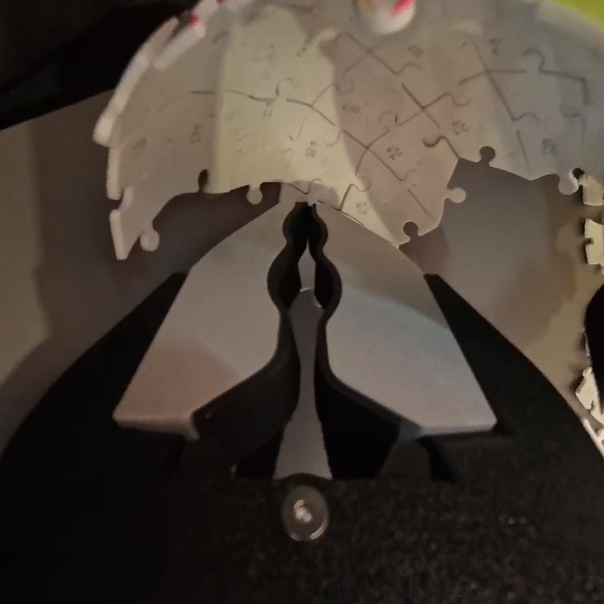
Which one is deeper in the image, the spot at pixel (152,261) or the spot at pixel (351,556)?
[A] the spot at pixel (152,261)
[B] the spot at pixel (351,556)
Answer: [A] the spot at pixel (152,261)
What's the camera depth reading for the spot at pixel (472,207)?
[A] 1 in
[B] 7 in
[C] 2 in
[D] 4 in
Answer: [B] 7 in
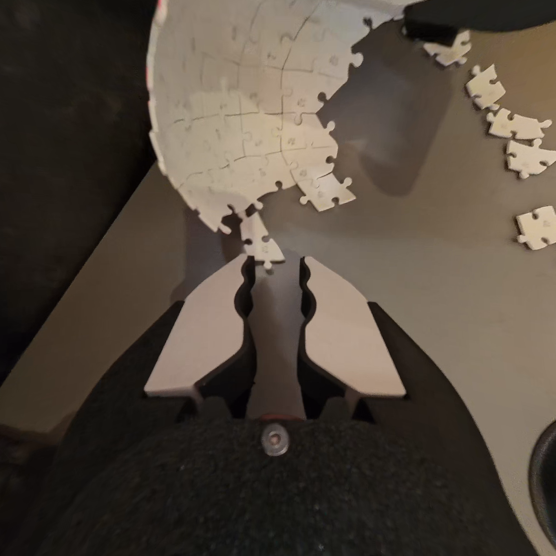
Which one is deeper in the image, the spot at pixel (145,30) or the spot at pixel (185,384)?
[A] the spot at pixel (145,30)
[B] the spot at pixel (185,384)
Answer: [A] the spot at pixel (145,30)
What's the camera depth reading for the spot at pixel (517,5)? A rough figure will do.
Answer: 3 in
